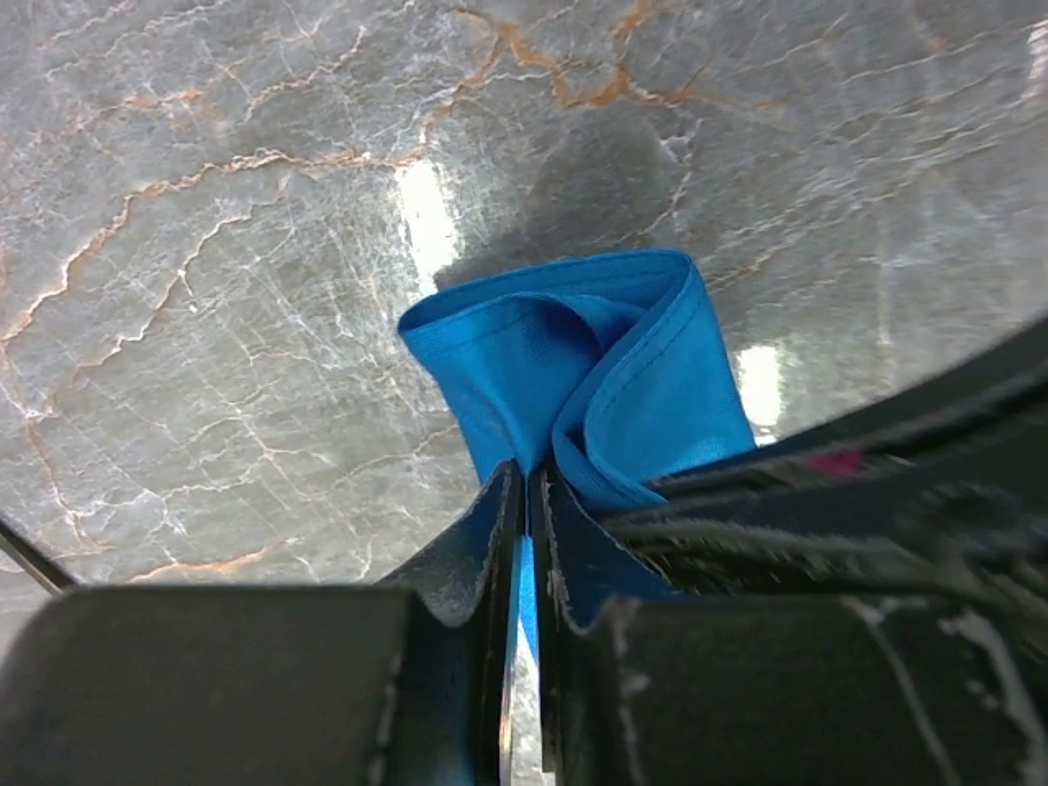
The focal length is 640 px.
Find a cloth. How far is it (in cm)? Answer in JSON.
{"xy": [587, 361], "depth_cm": 14.3}
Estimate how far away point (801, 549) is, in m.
0.07
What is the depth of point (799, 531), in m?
0.08
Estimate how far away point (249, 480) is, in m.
0.19
